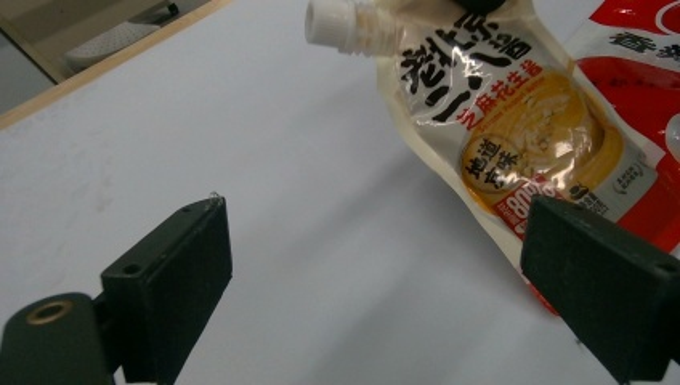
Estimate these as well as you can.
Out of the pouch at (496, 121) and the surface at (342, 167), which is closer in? That's the pouch at (496, 121).
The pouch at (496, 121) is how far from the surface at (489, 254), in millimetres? ~64mm
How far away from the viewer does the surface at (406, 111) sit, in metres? I'd say 0.147m.
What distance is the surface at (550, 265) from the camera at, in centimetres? It's roughly 8.4cm from the lens.
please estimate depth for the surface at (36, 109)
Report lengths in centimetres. The surface at (36, 109) sits about 37.4cm away.
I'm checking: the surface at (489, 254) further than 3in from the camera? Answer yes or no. yes
